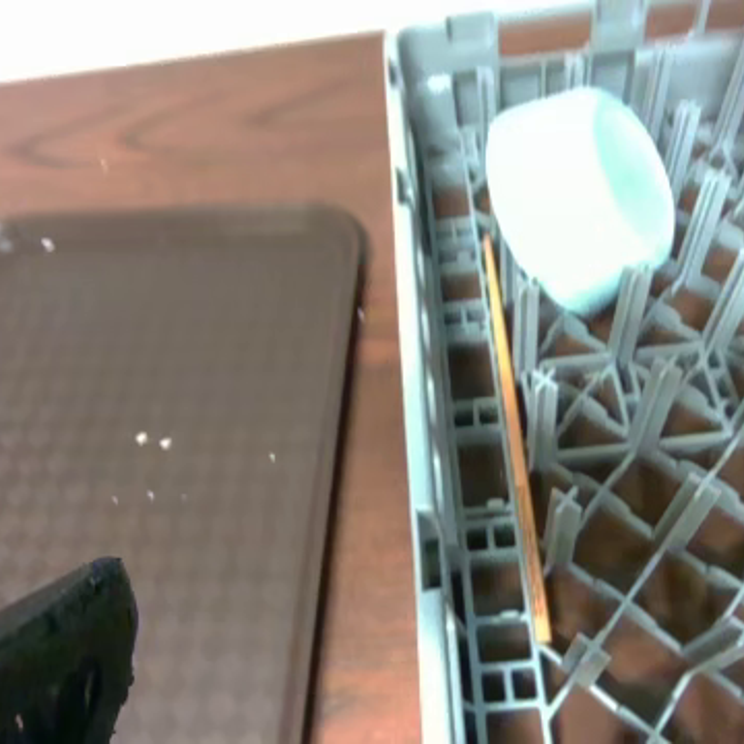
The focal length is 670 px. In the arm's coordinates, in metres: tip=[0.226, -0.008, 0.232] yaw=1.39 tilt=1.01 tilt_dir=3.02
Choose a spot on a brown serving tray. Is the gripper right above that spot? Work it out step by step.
Brown serving tray: pixel (100, 412)
Spot straight below the gripper: (506, 741)
Gap right in the picture ~ -0.235 m
Gap up in the picture ~ 0.173 m
Picture right, in the arm's axes = (cos(yaw), sin(yaw)) = (cos(1.39), sin(1.39)) = (0.180, 0.984)
Picture up, in the arm's axes = (-sin(yaw), cos(yaw)) = (-0.984, 0.180)
Move = gap right * picture right + gap up * picture up = -0.235 * (0.180, 0.984) + 0.173 * (-0.984, 0.180) = (-0.213, -0.200) m
New position = tip + move = (0.226, -0.008) + (-0.213, -0.200) = (0.013, -0.208) m
Distance to move = sqrt((-0.213)**2 + (-0.200)**2) = 0.292 m
Lined up (within 0.02 m)? 0.292 >= 0.02, so no
